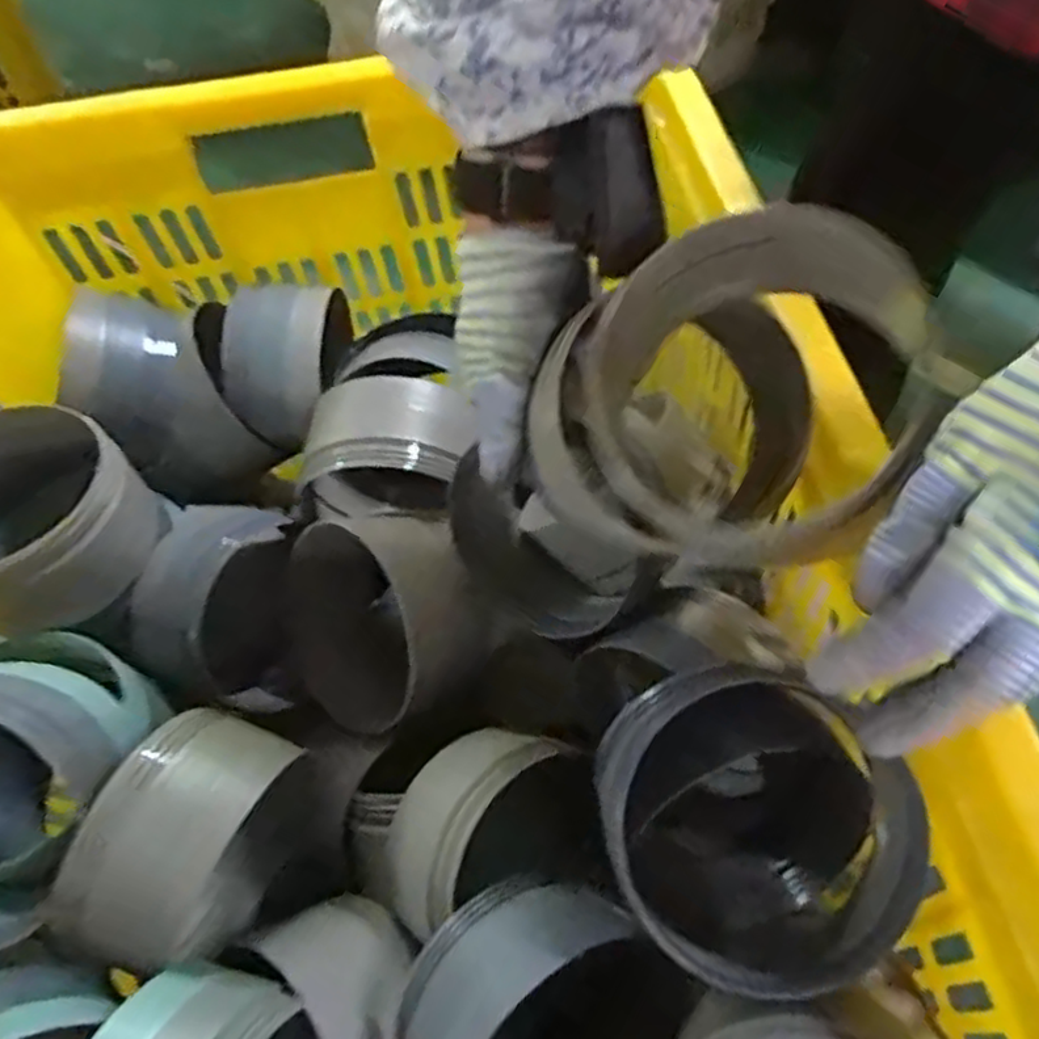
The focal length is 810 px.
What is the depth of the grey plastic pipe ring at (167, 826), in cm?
45.9
